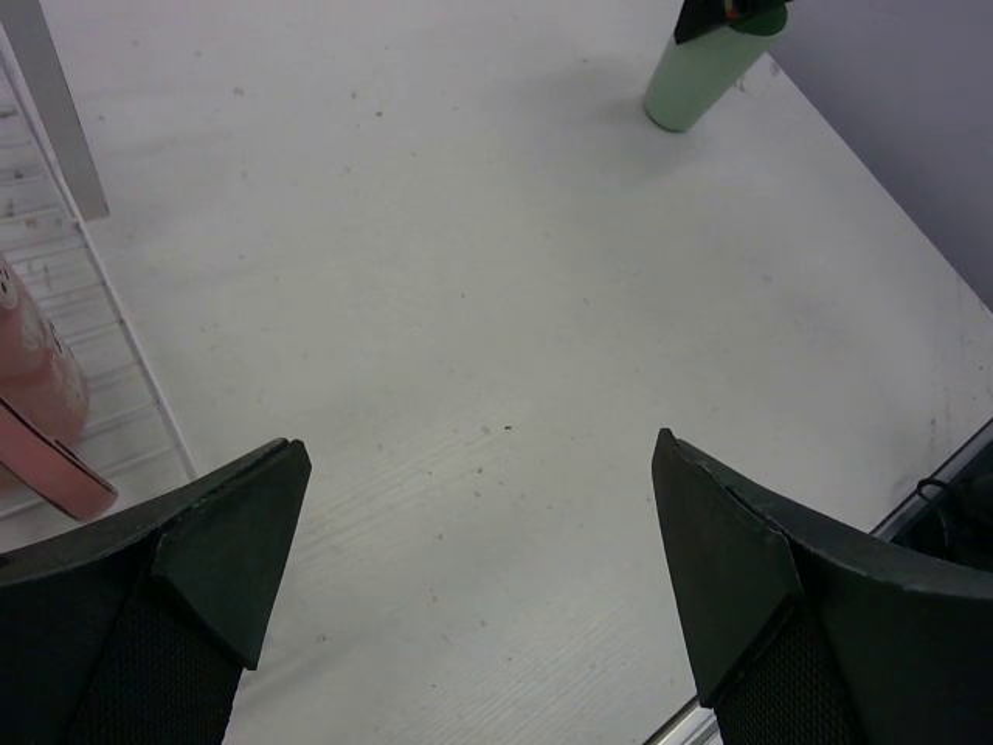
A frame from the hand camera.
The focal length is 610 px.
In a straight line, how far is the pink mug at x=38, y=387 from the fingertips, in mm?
Roughly 208 mm.
